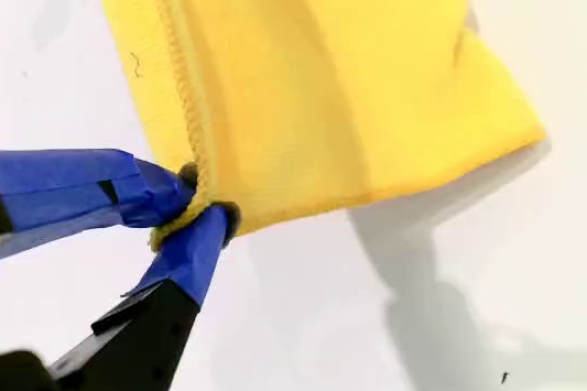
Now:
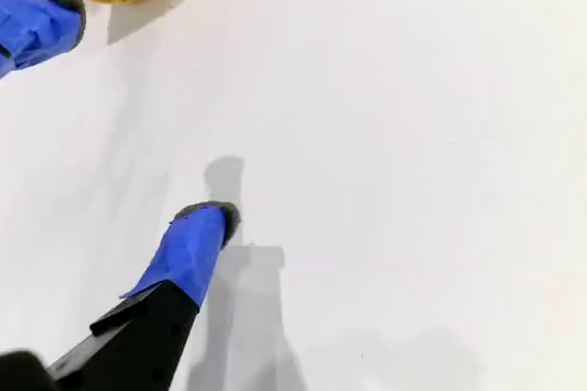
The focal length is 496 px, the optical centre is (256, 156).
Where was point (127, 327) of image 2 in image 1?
on the gripper
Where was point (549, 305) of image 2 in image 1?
out of view
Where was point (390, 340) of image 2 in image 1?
out of view
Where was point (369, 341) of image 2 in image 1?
out of view
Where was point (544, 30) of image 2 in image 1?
out of view
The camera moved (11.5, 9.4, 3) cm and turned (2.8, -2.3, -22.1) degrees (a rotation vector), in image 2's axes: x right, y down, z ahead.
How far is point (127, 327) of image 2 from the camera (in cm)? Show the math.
In image 1: it moves with the camera, so can't triangulate
Depth by eye ≈ 8.9 cm
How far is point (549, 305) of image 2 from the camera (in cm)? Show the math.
In image 1: out of view, so can't triangulate
Depth by eye ≈ 10.5 cm
